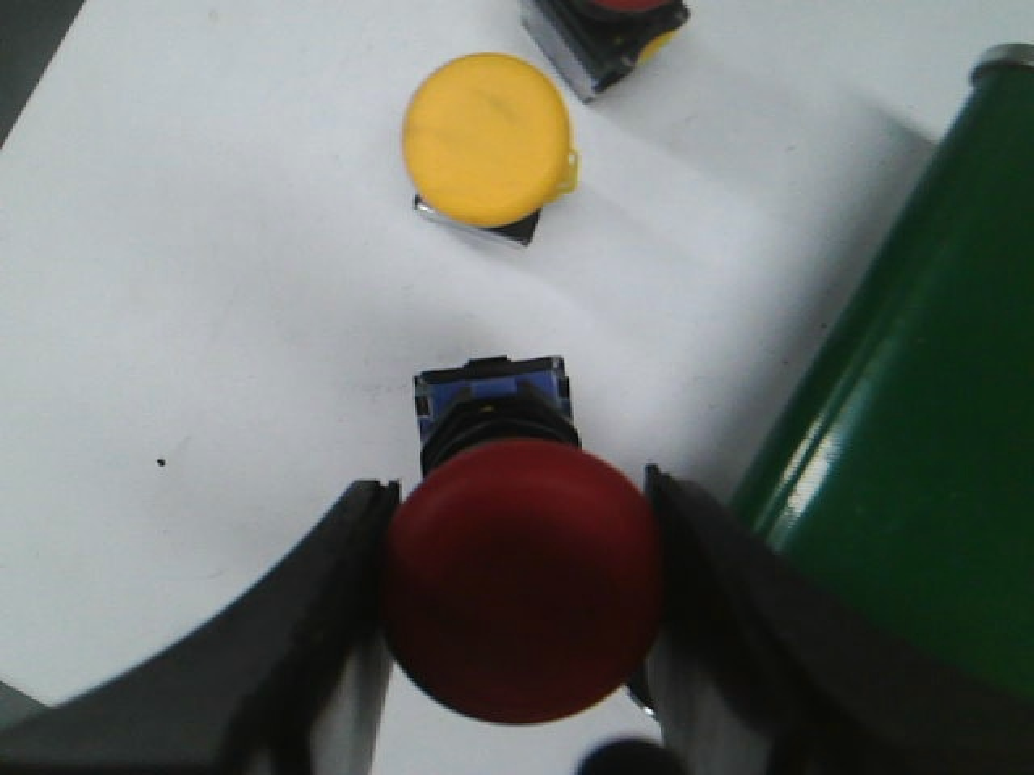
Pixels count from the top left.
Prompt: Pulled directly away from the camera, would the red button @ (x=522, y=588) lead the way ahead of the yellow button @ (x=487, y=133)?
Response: No

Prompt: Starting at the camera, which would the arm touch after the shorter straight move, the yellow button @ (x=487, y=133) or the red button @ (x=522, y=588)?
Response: The red button

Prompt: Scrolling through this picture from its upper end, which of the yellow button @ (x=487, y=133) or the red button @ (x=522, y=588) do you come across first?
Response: The yellow button

